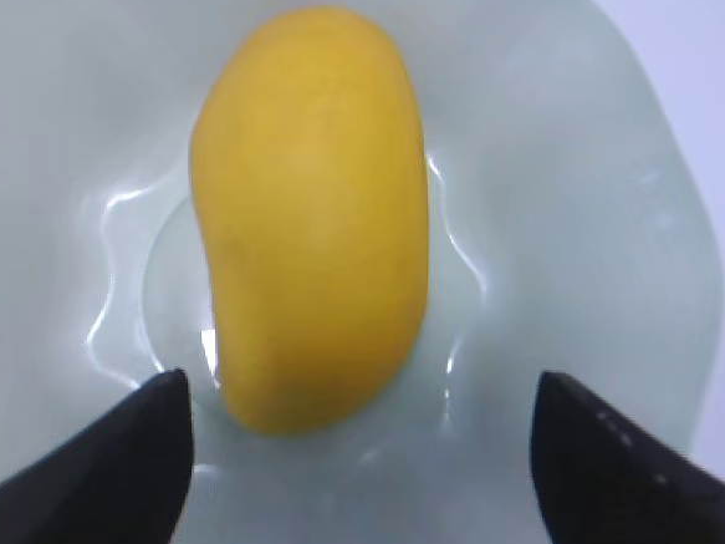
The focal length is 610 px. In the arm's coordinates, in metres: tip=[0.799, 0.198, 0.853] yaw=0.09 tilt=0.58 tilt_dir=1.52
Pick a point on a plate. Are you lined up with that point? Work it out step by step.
Plate: at (596, 162)
Spot straight below the gripper: (346, 406)
Offset right in the picture ≈ 0.064 m
Offset up in the picture ≈ 0.063 m
Picture right, in the arm's axes = (cos(yaw), sin(yaw)) = (cos(0.09), sin(0.09)) = (0.996, 0.090)
Picture up, in the arm's axes = (-sin(yaw), cos(yaw)) = (-0.090, 0.996)
Move = offset right * picture right + offset up * picture up = 0.064 * (0.996, 0.090) + 0.063 * (-0.090, 0.996) = (0.058, 0.069) m
New position = tip + move = (0.799, 0.198) + (0.058, 0.069) = (0.857, 0.267) m
Length of the move = sqrt(0.058^2 + 0.069^2) = 0.090 m
Lined up (within 0.02 m)? 0.090 >= 0.02, so no
